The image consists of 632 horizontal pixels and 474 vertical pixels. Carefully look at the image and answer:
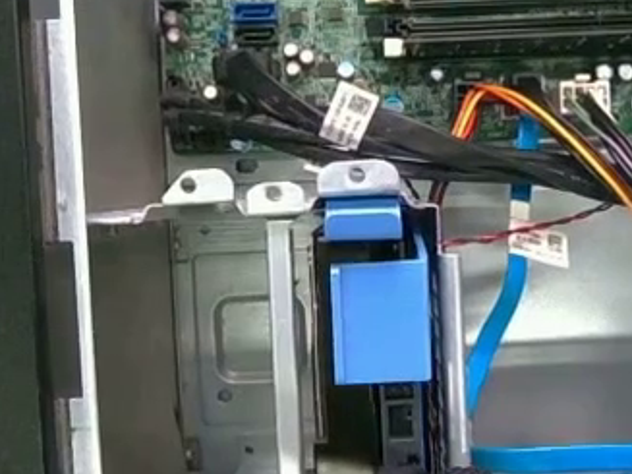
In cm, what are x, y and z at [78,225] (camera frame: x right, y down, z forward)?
(-4.8, -0.2, 15.9)

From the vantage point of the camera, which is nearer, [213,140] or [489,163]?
[489,163]

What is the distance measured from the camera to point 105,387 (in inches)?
8.83

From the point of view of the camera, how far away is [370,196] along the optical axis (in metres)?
0.17

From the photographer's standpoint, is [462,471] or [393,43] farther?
[393,43]

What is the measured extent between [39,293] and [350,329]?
0.06m

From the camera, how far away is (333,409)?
0.564 ft

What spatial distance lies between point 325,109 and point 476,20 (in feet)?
0.29

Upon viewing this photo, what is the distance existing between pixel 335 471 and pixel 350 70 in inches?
6.63

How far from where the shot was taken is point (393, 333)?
0.17 metres

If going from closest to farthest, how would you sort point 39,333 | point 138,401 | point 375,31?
point 39,333 → point 138,401 → point 375,31

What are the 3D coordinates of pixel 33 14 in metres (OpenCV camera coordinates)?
(-0.056, -0.044, 0.155)

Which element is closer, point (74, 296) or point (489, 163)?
point (74, 296)

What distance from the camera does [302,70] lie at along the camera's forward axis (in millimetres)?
300

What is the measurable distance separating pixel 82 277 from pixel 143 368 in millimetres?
117

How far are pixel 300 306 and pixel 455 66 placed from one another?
0.16m

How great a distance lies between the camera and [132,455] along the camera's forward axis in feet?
0.81

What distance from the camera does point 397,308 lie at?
0.542ft

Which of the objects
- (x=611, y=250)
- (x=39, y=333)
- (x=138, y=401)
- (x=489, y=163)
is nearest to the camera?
(x=39, y=333)

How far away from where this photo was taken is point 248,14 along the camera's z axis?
0.30 m

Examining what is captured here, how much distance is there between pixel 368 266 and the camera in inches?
6.49

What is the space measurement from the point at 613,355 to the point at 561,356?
2.2cm

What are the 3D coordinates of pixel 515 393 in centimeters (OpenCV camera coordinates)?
(8.5, 6.6, 32.3)
